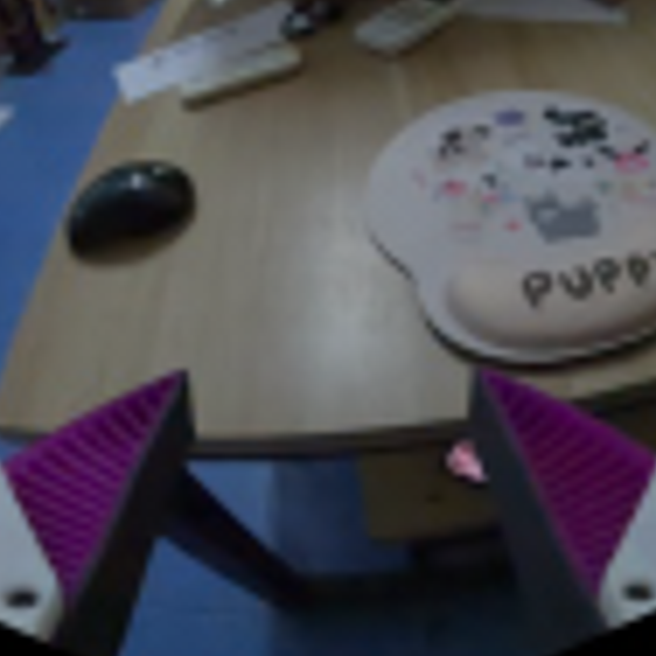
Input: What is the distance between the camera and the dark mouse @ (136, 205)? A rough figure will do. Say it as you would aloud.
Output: Four hundred twenty-one millimetres.
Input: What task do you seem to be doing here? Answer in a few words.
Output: Tidying a desk, possibly moving the mouse.
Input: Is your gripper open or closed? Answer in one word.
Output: Open
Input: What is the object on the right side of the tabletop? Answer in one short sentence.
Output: It is a pale mouse pad with a wrist rest and cartoon pictures.
